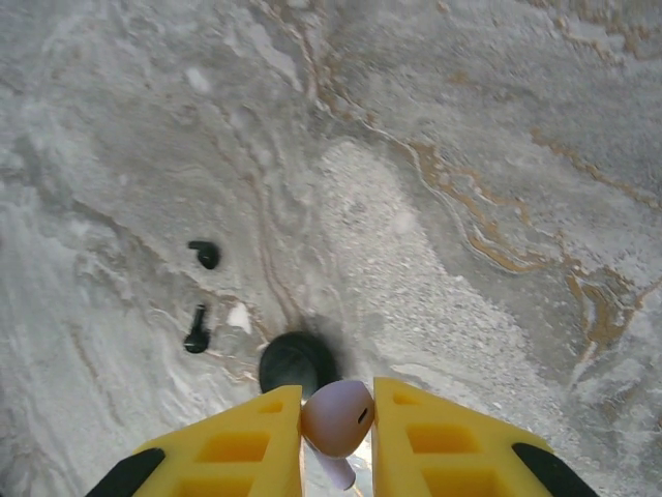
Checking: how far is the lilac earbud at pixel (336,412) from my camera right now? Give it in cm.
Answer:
8.1
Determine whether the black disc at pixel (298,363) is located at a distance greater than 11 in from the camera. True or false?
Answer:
False
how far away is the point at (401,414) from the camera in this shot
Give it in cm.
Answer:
7.3
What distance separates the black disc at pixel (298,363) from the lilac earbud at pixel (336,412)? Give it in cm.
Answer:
13.8
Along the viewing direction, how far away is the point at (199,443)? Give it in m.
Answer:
0.067
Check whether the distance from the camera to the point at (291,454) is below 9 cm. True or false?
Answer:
True
